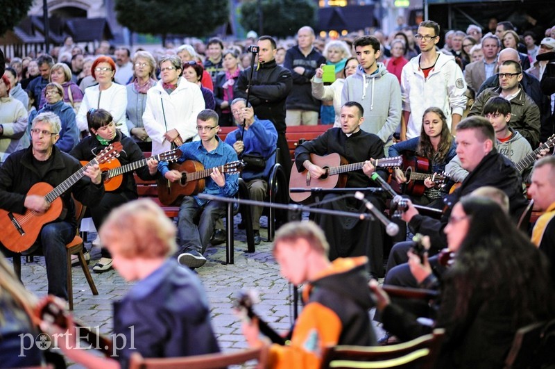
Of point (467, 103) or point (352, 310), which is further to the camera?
point (467, 103)

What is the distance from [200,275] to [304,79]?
499 cm

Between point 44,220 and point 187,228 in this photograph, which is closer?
point 44,220

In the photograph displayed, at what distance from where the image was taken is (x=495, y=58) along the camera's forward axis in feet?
39.1

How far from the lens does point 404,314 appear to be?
15.0ft

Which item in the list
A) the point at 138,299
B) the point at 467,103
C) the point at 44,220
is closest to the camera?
the point at 138,299

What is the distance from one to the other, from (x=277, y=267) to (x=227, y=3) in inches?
1621

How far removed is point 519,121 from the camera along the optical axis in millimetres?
9531

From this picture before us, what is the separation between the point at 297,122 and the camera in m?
13.3

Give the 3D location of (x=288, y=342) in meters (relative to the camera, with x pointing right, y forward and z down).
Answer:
(0.06, 4.74, 0.90)

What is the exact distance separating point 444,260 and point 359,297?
4.68ft

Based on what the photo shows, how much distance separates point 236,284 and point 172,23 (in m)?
37.0

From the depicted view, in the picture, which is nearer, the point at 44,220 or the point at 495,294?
the point at 495,294

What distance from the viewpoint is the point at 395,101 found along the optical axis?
32.8 ft

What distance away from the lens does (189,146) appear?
371 inches

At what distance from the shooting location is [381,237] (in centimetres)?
866

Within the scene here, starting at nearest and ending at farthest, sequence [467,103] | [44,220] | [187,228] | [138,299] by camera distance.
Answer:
1. [138,299]
2. [44,220]
3. [187,228]
4. [467,103]

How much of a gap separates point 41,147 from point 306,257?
4328mm

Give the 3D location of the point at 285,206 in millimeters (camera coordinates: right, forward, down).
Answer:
(49, 5168, 137)

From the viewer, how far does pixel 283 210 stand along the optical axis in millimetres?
10562

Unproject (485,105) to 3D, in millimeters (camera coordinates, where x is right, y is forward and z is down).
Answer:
(2137, 8602, -806)

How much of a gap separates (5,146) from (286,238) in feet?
28.1

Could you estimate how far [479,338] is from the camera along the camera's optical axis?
173 inches
